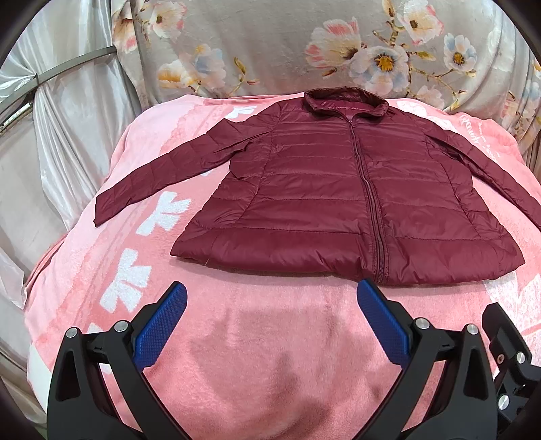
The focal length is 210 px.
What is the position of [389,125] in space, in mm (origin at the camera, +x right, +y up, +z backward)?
(290, 233, -412)

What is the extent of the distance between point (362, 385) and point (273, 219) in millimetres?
223

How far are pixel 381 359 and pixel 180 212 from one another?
1.241ft

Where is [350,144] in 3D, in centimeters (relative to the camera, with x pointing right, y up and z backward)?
(16.7, 16.2, -39.5)

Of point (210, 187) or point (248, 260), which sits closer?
point (248, 260)

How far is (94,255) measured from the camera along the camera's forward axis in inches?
12.84

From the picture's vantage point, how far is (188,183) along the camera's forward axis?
419mm

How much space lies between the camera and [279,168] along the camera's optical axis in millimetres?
362

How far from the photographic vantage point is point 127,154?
55.3 centimetres

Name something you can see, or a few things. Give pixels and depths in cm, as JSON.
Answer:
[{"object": "maroon quilted jacket", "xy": [338, 190], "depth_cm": 28.9}, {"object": "pink blanket", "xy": [257, 338], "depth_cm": 19.6}, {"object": "floral grey drape", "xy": [304, 44], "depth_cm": 44.1}]

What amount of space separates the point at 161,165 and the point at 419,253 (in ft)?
1.890

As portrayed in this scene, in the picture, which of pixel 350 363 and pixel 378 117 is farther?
pixel 378 117

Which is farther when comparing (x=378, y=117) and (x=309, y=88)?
(x=309, y=88)

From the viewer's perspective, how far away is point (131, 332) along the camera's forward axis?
0.198 ft

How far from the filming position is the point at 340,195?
0.918ft

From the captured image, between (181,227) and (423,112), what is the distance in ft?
2.534

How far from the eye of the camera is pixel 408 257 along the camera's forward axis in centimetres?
18.7

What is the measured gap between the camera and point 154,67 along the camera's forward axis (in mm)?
512
